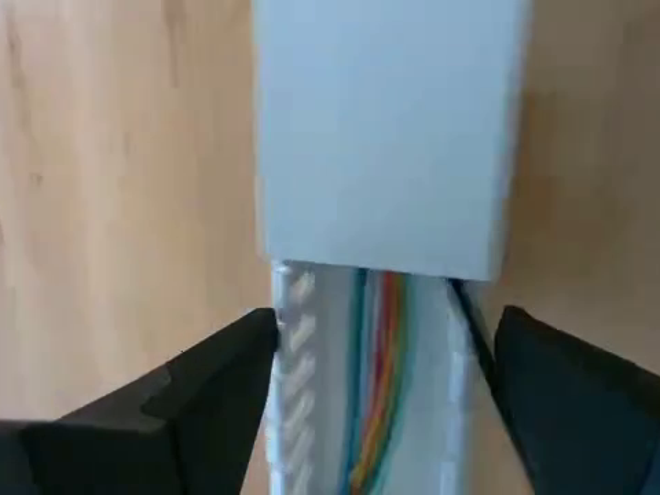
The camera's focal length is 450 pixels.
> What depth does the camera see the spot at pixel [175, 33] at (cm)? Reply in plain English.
The range from the camera to the spot at pixel [175, 33] is 13.9 cm.
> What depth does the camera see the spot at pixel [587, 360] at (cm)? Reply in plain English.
The range from the camera to the spot at pixel [587, 360] is 7.4 cm.
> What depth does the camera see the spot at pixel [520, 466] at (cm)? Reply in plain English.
The range from the camera to the spot at pixel [520, 466] is 14.8 cm.
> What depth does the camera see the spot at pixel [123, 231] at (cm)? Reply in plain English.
The range from the camera to the spot at pixel [123, 231] is 16.4 cm.
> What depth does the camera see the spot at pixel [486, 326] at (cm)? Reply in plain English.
The range from the camera to the spot at pixel [486, 326] is 13.8 cm.
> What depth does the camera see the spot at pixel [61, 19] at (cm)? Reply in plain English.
The range from the camera to the spot at pixel [61, 19] is 14.8 cm.
